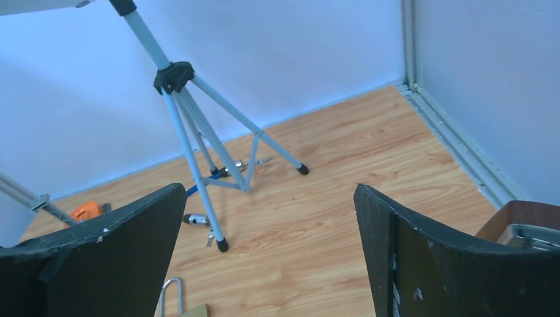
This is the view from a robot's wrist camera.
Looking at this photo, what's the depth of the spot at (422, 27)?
approximately 60.1 centimetres
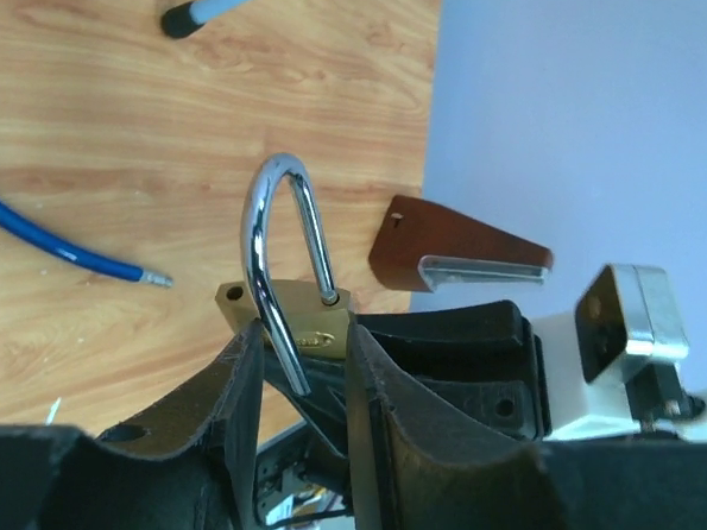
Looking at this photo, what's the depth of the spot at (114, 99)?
approximately 31.9 centimetres
